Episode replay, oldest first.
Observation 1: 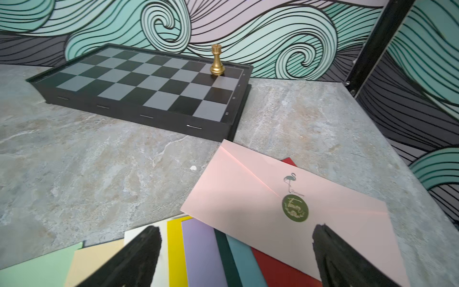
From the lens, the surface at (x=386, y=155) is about 0.256m away.
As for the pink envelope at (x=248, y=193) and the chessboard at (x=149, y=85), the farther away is the chessboard.
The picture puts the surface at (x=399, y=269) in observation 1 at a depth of 0.155m.
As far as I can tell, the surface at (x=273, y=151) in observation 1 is 0.240m from the camera.
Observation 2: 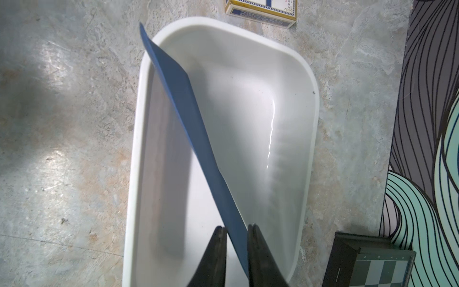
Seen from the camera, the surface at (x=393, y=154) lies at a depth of 0.326m.
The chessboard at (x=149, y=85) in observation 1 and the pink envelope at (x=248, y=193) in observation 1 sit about 0.243m from each other.
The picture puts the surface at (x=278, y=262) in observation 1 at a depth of 0.149m.
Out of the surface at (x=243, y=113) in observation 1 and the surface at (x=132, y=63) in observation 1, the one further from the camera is the surface at (x=132, y=63) in observation 1.
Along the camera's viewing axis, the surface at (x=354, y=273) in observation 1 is 0.068m out.
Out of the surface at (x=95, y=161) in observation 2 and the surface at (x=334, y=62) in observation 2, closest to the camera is the surface at (x=95, y=161) in observation 2.
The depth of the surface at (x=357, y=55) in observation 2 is 0.267m.
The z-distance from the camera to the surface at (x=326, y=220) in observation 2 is 0.286m.
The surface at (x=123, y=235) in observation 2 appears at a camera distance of 0.177m.
